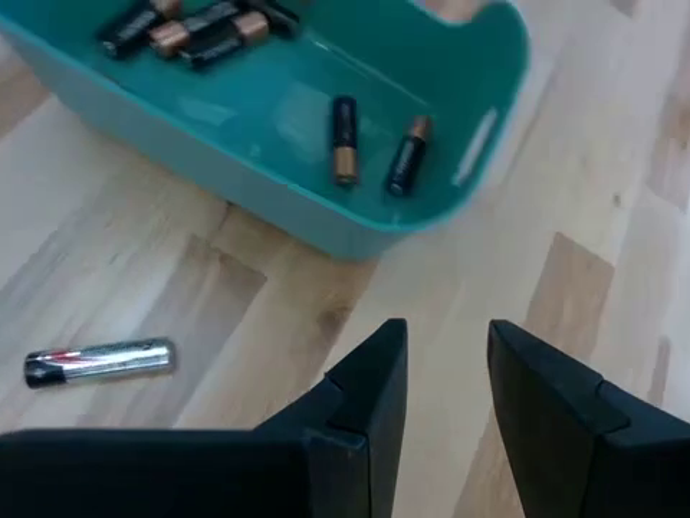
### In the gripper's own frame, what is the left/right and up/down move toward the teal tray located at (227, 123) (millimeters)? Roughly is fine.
102 millimetres to the left, 42 millimetres up.

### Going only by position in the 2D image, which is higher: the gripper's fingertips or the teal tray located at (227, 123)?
The teal tray located at (227, 123).

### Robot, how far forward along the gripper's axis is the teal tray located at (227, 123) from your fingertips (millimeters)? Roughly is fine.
Approx. 150 millimetres.

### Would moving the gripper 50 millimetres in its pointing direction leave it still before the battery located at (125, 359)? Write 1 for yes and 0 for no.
1

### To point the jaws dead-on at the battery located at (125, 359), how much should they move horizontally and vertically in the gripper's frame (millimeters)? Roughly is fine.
124 millimetres to the left, 44 millimetres down.

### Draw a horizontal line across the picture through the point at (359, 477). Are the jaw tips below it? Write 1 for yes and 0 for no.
0.

